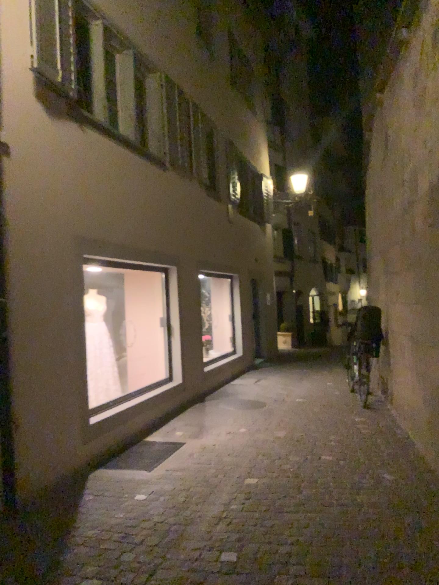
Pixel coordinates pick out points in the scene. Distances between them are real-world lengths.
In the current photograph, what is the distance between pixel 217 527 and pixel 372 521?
1017 millimetres

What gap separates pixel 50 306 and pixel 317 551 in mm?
2929

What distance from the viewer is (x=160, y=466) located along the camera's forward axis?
4512mm

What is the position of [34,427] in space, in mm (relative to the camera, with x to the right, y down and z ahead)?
(-1528, 1172, 4070)

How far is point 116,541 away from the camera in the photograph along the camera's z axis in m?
3.18

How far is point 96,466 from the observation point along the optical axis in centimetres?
462

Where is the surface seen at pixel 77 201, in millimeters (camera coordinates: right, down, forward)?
(-1385, -837, 4828)

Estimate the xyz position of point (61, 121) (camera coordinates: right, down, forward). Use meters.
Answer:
(-1.50, -1.58, 4.69)

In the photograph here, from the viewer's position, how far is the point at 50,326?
4.39 meters

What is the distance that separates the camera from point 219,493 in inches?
151

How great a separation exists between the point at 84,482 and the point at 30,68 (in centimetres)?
356

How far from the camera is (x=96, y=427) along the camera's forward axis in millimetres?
4949

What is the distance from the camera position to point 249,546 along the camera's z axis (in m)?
3.01

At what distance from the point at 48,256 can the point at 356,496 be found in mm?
3213

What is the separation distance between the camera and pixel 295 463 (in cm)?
435

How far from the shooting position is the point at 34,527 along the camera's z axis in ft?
11.1
